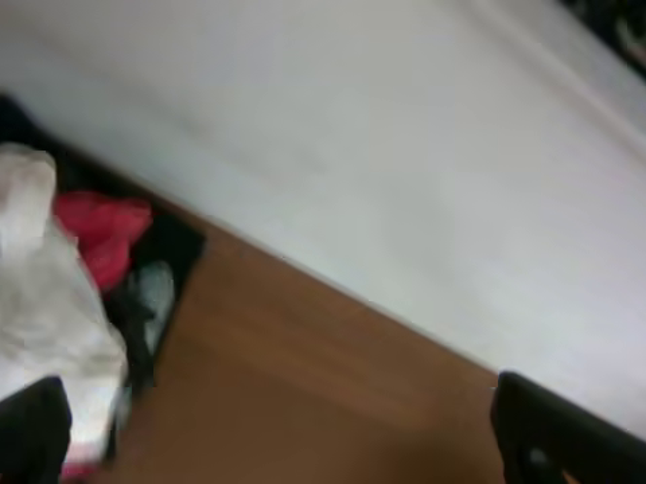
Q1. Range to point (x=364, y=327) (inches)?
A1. 24.7 in.

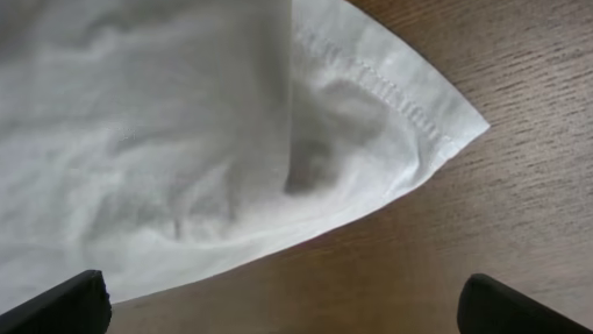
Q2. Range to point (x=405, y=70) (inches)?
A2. 5.4 in.

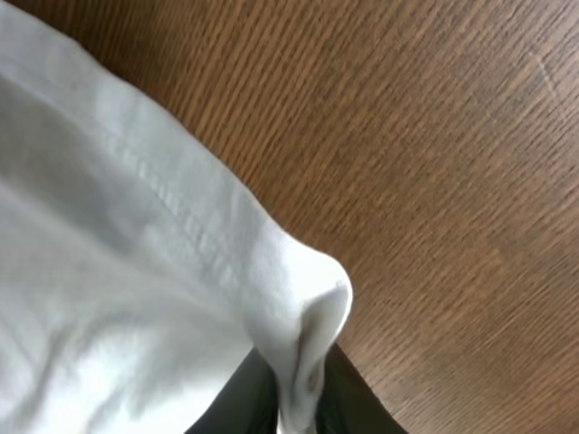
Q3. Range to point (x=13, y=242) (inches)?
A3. 6.1 in.

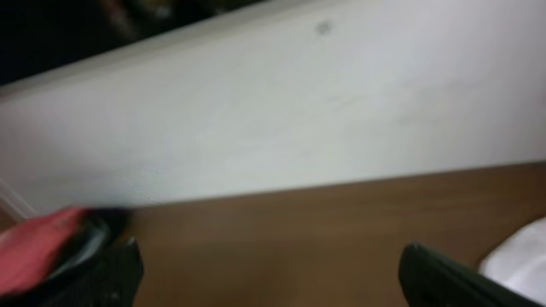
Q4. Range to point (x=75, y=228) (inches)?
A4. 24.3 in.

